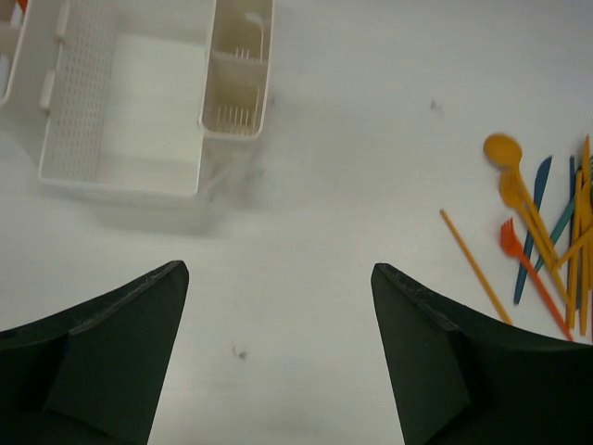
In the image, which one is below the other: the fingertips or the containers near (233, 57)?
the fingertips
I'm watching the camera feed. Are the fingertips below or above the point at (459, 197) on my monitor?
below
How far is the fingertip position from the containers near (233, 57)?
roughly 186 mm
